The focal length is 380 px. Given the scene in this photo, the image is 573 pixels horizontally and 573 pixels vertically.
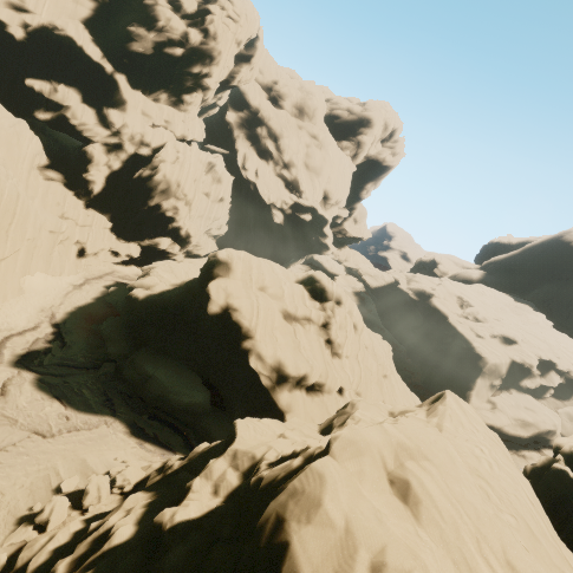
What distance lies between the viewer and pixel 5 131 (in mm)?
35072

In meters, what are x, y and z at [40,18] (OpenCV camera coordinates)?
(-26.77, -29.33, 39.52)

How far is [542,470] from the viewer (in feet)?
71.5

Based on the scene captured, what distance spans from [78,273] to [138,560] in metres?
34.3

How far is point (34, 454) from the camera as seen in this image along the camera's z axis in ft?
63.4

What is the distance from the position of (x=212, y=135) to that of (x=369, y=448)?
70.3m

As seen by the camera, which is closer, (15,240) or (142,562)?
(142,562)

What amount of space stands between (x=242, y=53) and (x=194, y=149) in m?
18.6

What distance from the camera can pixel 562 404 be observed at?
49.1m

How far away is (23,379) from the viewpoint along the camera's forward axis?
76.8 ft

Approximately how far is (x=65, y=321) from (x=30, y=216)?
30.6ft

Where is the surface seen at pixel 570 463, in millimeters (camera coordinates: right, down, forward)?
(15665, 9677, 21440)

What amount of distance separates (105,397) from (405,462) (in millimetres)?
21003

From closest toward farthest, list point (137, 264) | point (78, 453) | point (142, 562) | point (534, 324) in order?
point (142, 562) → point (78, 453) → point (137, 264) → point (534, 324)

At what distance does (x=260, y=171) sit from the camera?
62850mm

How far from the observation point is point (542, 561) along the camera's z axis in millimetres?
10930

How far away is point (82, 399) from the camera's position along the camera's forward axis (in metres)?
24.0

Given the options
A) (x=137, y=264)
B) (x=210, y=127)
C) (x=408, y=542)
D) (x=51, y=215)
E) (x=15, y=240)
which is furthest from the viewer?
(x=210, y=127)

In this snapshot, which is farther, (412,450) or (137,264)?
(137,264)

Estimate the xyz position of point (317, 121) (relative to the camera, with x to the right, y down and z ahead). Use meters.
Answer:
(6.29, -34.33, 75.57)

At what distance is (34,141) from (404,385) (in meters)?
45.2

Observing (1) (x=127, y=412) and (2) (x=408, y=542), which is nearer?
(2) (x=408, y=542)

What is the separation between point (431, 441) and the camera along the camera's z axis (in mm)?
10959
